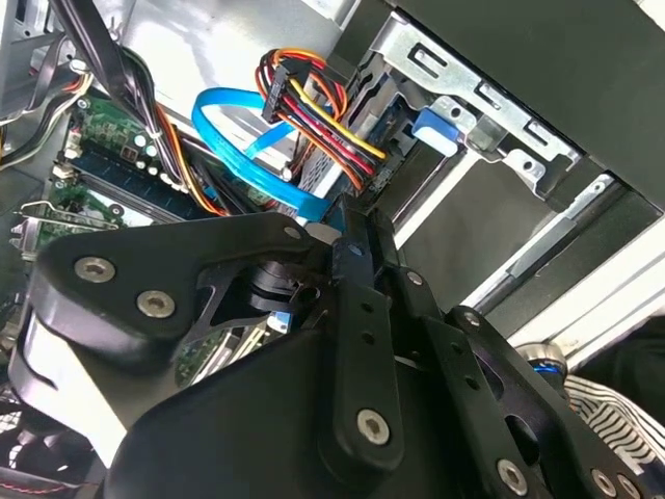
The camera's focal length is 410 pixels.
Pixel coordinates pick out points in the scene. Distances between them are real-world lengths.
Distance between the point at (x=596, y=111) and the point at (x=509, y=461) please
Close to 0.110 metres.
How much more depth does the point at (x=69, y=23) have than the point at (x=369, y=350)?
The point at (x=69, y=23) is 0.082 metres farther back.
Along the viewing direction, how far away is the point at (x=130, y=359)?
Somewhere near 0.066 metres.
How far off is the point at (x=596, y=111) from whoever took this picture?
I'd estimate 0.126 metres.
How far is the point at (x=316, y=409) from me, looking through this camera?
The depth is 0.069 metres.
